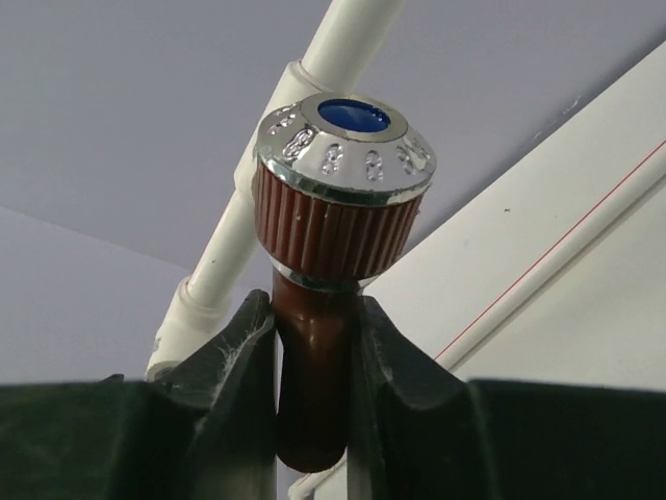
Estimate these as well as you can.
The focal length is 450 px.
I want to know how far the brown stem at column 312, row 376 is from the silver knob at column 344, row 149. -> The brown stem at column 312, row 376 and the silver knob at column 344, row 149 sit about 2.2in from each other.
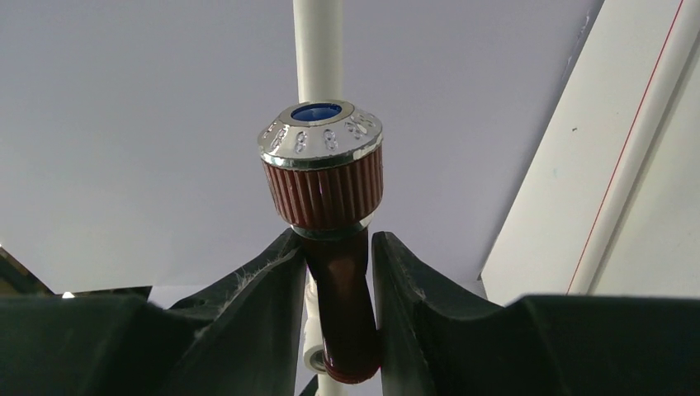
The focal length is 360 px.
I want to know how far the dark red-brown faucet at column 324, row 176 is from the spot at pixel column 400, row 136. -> The dark red-brown faucet at column 324, row 176 and the spot at pixel column 400, row 136 sit about 23.7in from each other.
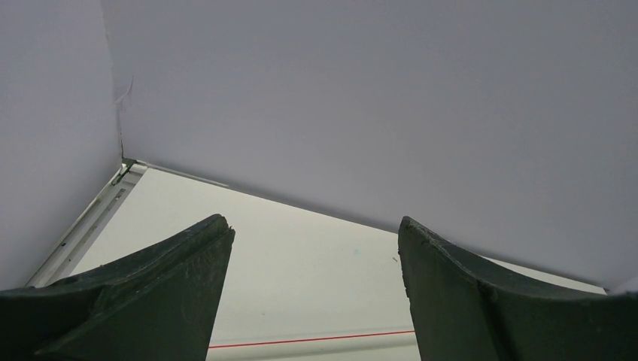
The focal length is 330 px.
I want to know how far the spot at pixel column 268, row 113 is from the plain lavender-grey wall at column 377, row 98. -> The spot at pixel column 268, row 113 and the plain lavender-grey wall at column 377, row 98 sit about 7.2in from each other.
